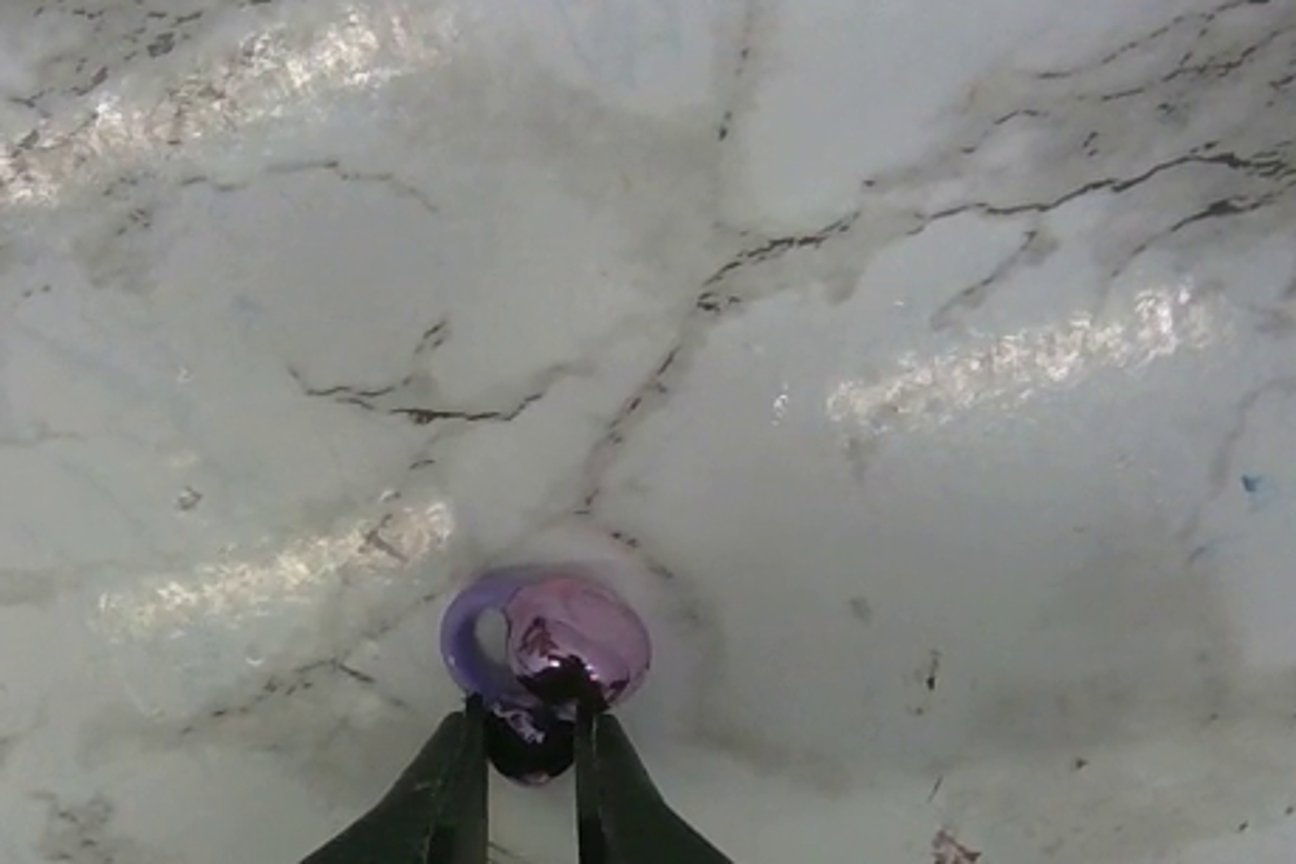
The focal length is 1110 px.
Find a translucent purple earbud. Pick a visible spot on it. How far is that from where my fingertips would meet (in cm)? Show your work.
Where the fingertips would meet: pixel (535, 745), depth ~ 14.9 cm
Translucent purple earbud: pixel (577, 642), depth ~ 14.5 cm
Ahead = object depth - fingertip depth = 14.5 - 14.9 = -0.4 cm
Right of the fingertips ~ 0.6 cm
Down from the fingertips ~ -1.4 cm
Distance = sqrt(ahead**2 + right**2 + down**2) = sqrt((-0.4)**2 + 0.6**2 + (-1.4)**2) = 1.6 cm
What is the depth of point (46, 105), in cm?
12.4
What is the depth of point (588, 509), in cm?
14.1
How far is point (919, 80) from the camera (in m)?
0.12
